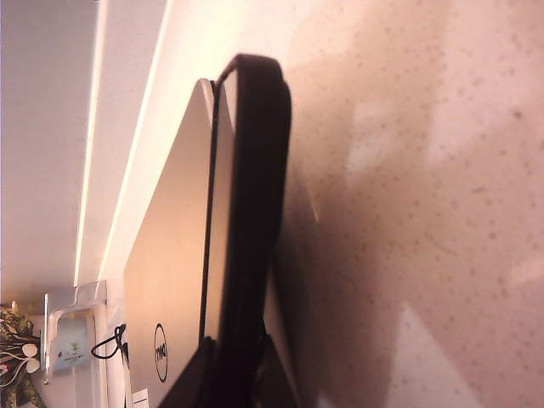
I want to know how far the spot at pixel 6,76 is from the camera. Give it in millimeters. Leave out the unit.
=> 384
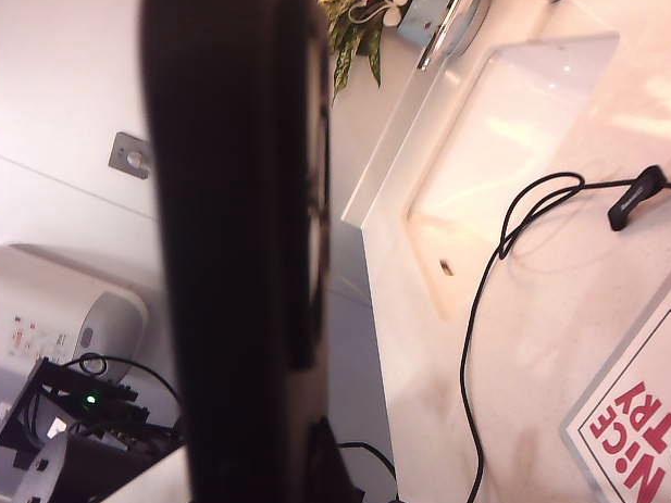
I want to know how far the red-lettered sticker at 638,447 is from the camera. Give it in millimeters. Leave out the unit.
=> 215
